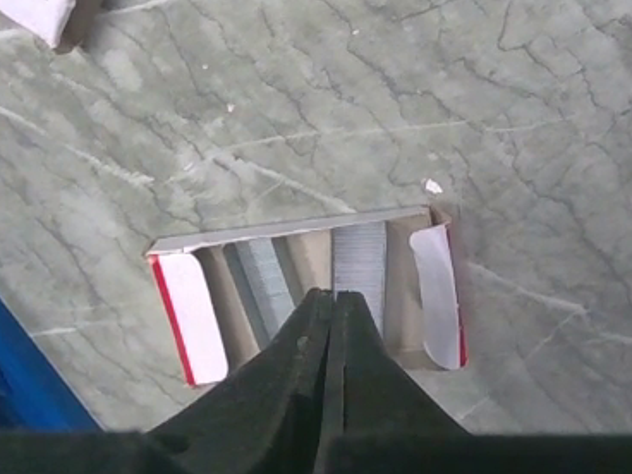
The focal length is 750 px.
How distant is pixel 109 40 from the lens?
16.5 centimetres

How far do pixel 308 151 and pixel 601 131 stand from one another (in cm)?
6.4

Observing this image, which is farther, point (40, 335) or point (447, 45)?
point (40, 335)

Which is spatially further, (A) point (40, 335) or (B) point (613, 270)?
(A) point (40, 335)

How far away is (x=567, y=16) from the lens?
145mm

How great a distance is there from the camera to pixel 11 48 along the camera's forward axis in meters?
0.17

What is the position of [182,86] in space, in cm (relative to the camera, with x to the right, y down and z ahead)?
(-2.9, -3.3, 16.6)

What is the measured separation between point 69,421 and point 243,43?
0.379ft

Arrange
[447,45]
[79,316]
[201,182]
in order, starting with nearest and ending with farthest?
[447,45] → [201,182] → [79,316]

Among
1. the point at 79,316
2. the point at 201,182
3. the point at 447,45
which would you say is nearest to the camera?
the point at 447,45

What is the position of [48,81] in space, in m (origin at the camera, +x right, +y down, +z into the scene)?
(-0.060, -0.035, 0.172)

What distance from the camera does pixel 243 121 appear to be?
167 millimetres

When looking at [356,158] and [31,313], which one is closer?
[356,158]

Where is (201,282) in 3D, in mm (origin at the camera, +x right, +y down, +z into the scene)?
(-27, 11, 179)

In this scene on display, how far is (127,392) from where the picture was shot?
0.679 feet

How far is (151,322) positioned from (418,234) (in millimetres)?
74

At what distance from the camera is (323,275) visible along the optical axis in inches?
6.94

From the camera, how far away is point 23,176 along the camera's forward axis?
0.18 m

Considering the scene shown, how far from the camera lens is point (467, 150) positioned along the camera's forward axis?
0.16 metres

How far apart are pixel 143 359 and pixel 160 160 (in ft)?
0.19

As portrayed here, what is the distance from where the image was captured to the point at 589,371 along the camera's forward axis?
0.18 m

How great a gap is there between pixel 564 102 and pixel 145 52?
91mm

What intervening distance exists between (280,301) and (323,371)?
0.08m
